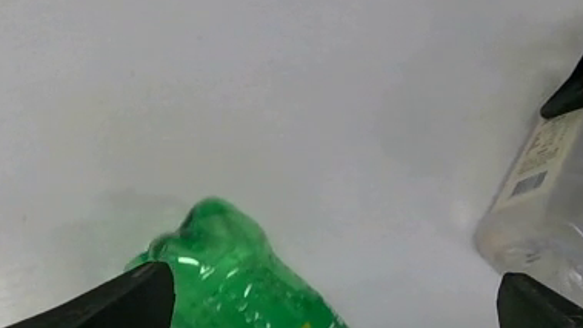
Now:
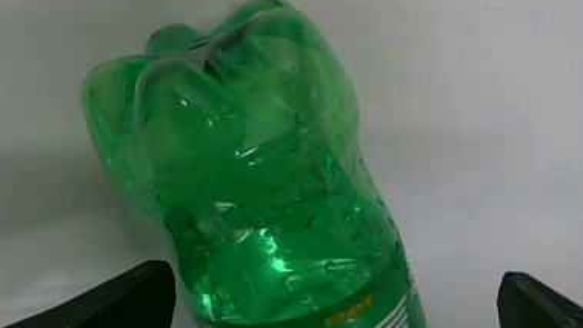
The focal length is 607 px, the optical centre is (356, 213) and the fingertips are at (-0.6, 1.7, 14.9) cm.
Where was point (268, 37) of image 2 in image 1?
[206, 218]
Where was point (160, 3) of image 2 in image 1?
[150, 225]
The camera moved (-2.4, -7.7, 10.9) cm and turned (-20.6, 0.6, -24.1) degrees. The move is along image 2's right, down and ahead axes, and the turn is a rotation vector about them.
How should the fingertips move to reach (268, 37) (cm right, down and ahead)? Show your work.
Same point in image 1: (206, 218)
Lens distortion: small
With the camera's turn undone = (206, 218) rotated by (20.6, -0.6, 24.1) degrees = (247, -74)
Disparity in y = -74 − 37 = -111 px
Pixels from centre = -74 − 213 = -287 px
Depth = (focal length × move down − pixels from centre × move ahead) ÷ disparity = (607 × (-7.7) − (-287) × 10.9) ÷ (-111) = (-4673.9 − (-3128.3)) ÷ (-111) = -1545.6 ÷ (-111) = 13.9 cm
Right of the camera = (x − centre x) × depth ÷ focal length = (268 − 356) × 13.9 ÷ 607 = -2.0 cm
Down from the camera = (y − centre y) × depth ÷ focal length = (37 − 213) × 13.9 ÷ 607 = -4.0 cm
Offset = (right, down, depth) − fingertips = (-2.0, -4.0, 13.9) − (-0.6, 1.7, 14.9) = (-1.4, -5.7, -1.0) cm
Would closing now pinch that exact spot? no
